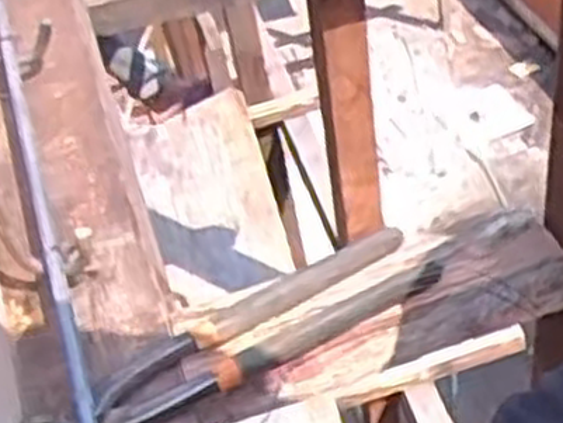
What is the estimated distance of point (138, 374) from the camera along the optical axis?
53.8 centimetres

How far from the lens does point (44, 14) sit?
2.604 ft

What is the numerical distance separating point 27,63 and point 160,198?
44.57 inches

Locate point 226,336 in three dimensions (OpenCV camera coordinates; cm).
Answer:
(-2.8, 6.6, 55.7)

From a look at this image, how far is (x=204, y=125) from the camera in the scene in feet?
6.526

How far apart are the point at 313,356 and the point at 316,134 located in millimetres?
1524

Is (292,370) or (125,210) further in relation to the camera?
(125,210)

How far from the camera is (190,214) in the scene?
5.835ft

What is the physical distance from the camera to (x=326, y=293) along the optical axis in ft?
1.875

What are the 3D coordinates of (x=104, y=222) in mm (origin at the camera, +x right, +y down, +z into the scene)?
(-101, 7, 631)

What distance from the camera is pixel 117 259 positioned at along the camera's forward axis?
613mm

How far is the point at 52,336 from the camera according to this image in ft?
1.888

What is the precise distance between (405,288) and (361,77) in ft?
2.212

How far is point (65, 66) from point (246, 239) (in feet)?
3.396

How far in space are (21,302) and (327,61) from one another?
63.8 centimetres

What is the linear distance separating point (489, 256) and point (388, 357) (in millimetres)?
80

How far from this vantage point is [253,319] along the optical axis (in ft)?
1.843

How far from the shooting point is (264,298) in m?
0.565

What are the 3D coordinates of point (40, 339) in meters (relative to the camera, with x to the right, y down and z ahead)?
(-0.126, 0.068, 0.577)
